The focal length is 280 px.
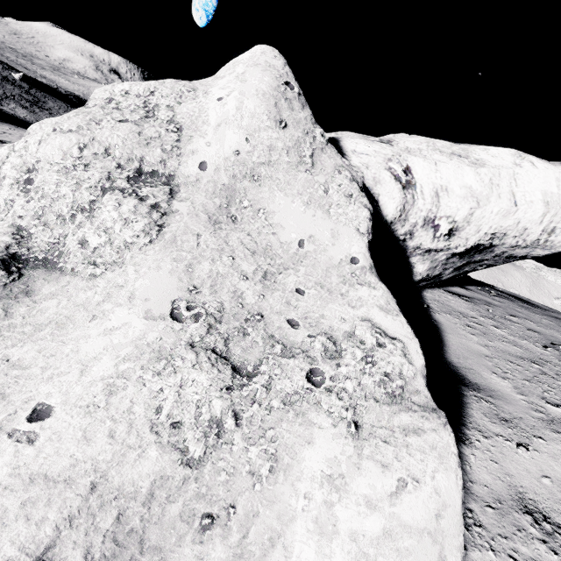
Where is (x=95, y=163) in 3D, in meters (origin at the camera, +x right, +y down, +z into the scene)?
(-1.26, -0.80, 1.92)

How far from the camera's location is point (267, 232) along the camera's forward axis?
6.91 ft

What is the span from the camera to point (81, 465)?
1.09m

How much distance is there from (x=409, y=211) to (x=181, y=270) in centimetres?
280

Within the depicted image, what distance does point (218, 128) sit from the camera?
2.09m

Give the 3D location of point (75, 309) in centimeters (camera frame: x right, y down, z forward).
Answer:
(-114, 16, 156)

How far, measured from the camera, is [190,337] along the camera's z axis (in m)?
1.50

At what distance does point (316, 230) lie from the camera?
7.07 ft

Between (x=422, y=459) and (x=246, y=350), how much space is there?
95cm

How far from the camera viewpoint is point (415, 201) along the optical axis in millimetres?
3291

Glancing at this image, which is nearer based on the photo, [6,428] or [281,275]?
[6,428]

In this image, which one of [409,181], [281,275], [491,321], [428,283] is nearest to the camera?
[281,275]

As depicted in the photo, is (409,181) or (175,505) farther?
(409,181)

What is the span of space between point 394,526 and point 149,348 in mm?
1283

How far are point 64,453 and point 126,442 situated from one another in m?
0.22

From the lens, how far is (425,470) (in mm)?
1138

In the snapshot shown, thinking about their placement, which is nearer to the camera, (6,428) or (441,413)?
(6,428)

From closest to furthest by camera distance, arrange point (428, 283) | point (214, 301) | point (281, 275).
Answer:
point (214, 301) < point (281, 275) < point (428, 283)

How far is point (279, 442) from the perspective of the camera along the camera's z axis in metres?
1.25

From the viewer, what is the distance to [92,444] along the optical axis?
1.14m

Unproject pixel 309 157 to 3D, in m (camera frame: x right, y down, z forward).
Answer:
(0.24, -1.00, 2.28)

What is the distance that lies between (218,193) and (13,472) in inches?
70.8

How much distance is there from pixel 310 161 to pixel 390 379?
1.73 metres
